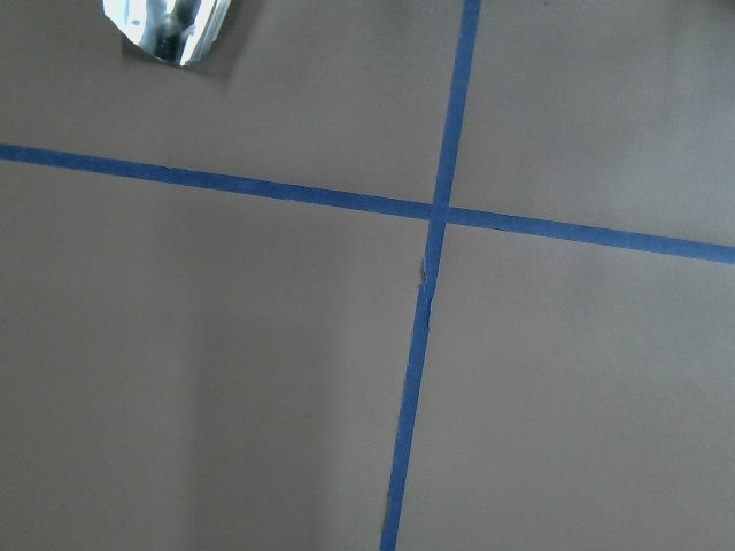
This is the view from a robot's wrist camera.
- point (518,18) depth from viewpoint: 32 cm
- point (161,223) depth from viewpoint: 34 cm
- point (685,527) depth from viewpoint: 33 cm
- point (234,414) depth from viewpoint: 34 cm
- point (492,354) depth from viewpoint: 33 cm
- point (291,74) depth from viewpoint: 33 cm
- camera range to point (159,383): 34 cm
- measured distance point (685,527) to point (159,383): 35 cm
